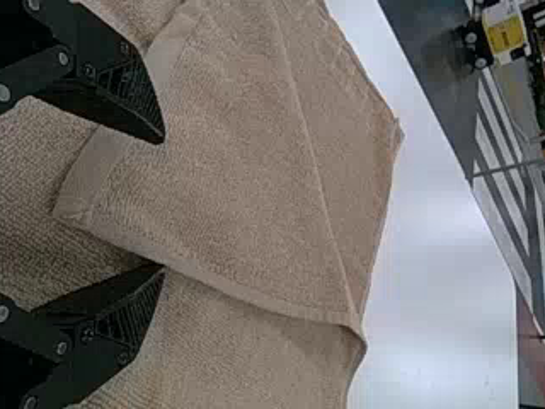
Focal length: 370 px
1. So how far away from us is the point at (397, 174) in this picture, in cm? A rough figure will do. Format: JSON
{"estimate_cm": 47}
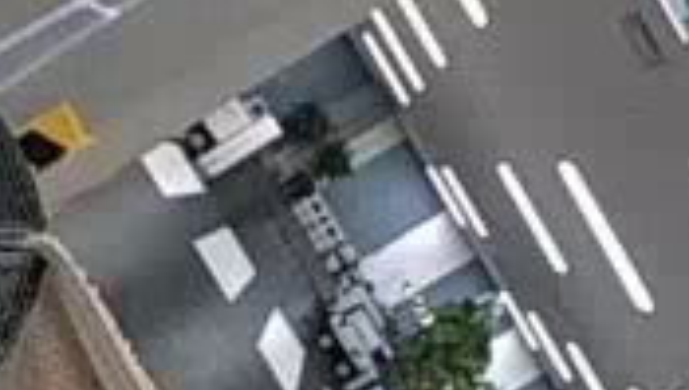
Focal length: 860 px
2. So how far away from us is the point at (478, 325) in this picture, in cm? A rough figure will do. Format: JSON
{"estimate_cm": 952}
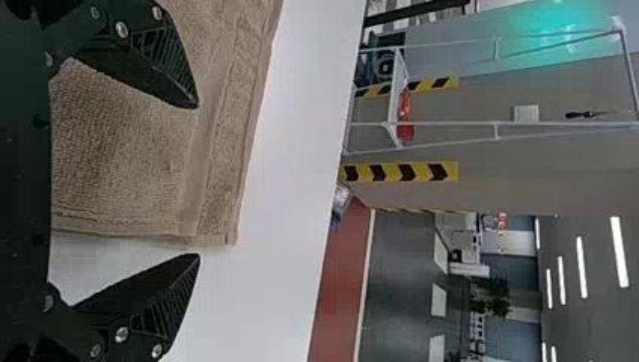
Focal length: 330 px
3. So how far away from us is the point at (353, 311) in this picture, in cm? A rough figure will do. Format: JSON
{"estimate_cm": 259}
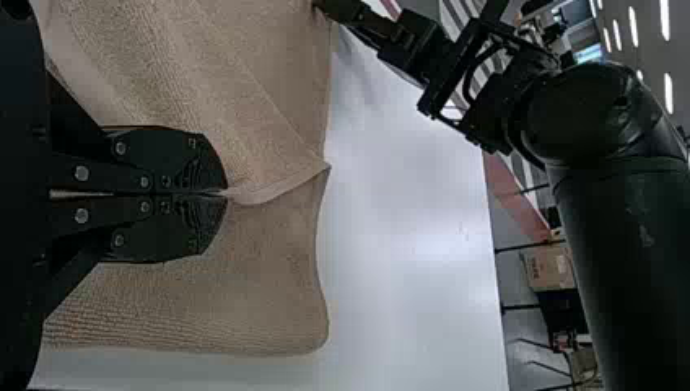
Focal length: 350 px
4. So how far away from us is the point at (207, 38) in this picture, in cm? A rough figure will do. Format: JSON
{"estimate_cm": 26}
